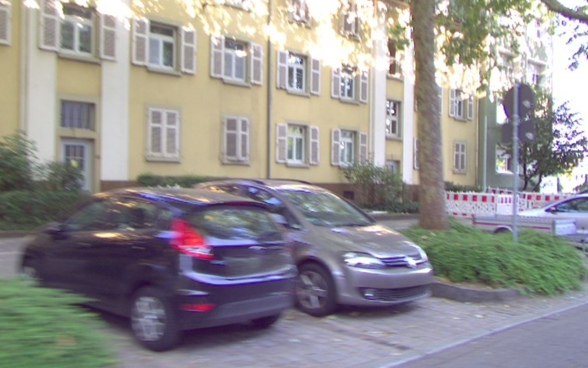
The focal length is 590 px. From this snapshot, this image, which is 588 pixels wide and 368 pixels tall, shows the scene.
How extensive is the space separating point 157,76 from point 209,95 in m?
2.29

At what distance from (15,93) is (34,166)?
394cm

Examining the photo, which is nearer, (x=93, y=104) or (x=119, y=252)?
(x=119, y=252)

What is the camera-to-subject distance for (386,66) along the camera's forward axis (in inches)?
1151

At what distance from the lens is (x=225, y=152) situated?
2200 centimetres

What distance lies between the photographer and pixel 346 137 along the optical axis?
27627 millimetres

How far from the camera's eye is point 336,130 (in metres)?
26.7

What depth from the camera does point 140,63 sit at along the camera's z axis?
19276 mm

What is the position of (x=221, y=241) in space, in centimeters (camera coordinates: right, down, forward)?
(-65, 50, 522)

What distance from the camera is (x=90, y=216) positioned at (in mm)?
6332

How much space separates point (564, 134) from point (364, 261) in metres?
30.9

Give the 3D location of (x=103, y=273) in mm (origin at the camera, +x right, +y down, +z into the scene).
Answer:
(-1951, 878, 5817)

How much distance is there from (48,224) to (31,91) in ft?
37.7

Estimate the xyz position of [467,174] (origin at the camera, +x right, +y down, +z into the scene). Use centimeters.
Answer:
(981, -53, 3527)

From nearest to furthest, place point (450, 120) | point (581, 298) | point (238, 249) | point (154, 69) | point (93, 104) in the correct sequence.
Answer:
1. point (238, 249)
2. point (581, 298)
3. point (93, 104)
4. point (154, 69)
5. point (450, 120)

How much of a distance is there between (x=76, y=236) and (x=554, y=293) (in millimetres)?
6753

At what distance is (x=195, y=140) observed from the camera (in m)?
21.0

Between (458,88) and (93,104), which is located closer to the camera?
(93,104)

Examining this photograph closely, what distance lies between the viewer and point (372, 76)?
28.7 meters

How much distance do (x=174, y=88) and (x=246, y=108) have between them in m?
3.42

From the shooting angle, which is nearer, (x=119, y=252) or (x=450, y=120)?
(x=119, y=252)

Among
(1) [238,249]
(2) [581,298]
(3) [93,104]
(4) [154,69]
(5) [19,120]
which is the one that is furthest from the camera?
(4) [154,69]

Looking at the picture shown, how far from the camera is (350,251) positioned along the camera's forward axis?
23.4 ft
